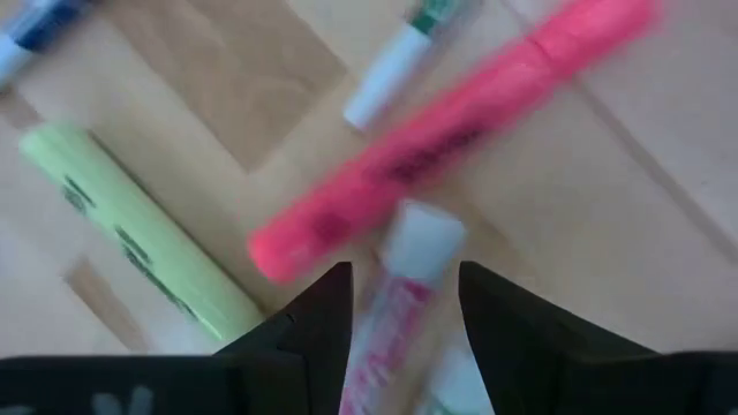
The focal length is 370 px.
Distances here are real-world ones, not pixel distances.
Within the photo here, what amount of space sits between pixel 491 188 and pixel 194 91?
9.7 centimetres

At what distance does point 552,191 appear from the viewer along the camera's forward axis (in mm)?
105

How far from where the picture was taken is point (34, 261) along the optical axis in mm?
143

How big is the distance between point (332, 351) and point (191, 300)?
6.0 cm

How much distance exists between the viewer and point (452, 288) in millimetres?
115

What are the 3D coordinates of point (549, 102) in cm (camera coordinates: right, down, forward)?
(4.9, -2.9, 10.1)

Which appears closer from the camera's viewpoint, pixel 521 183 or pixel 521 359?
pixel 521 359

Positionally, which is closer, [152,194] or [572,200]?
[572,200]

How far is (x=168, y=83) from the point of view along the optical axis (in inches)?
4.74

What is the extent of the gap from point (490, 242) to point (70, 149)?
0.132 m

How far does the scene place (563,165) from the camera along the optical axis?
10.3 centimetres

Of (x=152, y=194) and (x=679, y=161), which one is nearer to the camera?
(x=679, y=161)

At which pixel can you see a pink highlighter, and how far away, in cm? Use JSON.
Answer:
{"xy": [449, 133], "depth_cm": 9.3}

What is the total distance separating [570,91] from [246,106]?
3.71 inches

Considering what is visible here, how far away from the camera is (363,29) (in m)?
0.107

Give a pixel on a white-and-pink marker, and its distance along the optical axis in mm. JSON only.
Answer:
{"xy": [398, 294], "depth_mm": 102}

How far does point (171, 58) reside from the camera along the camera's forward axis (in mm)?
119

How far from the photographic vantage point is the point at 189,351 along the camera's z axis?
13.8 centimetres

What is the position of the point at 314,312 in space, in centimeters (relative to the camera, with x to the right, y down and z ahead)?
(-1.1, 2.0, 7.3)
